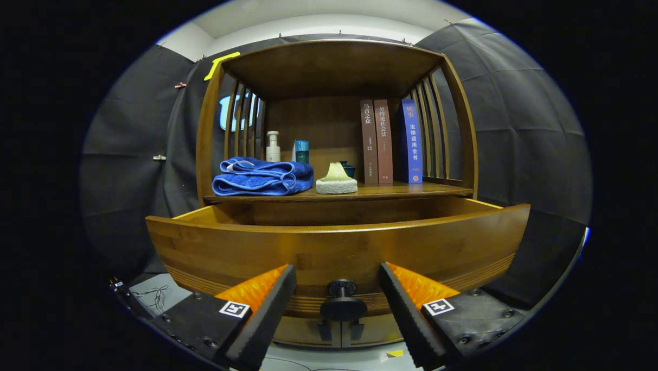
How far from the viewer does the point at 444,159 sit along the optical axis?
14.07 inches

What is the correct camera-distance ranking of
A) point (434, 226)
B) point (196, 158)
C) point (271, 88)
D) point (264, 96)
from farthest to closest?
point (264, 96)
point (271, 88)
point (196, 158)
point (434, 226)

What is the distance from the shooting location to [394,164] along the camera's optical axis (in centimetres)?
53.9

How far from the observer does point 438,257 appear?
0.438ft

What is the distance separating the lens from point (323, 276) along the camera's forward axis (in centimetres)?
13.8

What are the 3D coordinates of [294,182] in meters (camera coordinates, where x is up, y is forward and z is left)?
(0.006, 0.282, 0.056)

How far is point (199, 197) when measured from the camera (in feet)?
0.92

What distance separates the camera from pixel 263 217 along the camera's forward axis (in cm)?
43.0

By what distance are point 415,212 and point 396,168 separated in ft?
0.64

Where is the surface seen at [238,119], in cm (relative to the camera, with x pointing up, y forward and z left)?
(20.8, 41.2, 24.9)

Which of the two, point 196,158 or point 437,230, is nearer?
point 437,230

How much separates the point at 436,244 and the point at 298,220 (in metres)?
0.34

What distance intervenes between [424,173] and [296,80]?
510 mm

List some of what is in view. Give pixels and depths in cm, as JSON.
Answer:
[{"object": "wooden drawer", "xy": [334, 246], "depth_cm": 13.6}, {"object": "pale sponge", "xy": [337, 182], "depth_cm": 29.4}, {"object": "folded blue towel", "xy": [261, 177], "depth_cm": 29.3}, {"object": "counter", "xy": [366, 193], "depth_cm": 29.0}]

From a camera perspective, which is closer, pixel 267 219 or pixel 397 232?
pixel 397 232

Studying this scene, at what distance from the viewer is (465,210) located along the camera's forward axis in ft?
0.85

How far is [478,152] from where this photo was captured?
0.64 meters

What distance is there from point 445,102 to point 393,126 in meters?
0.65
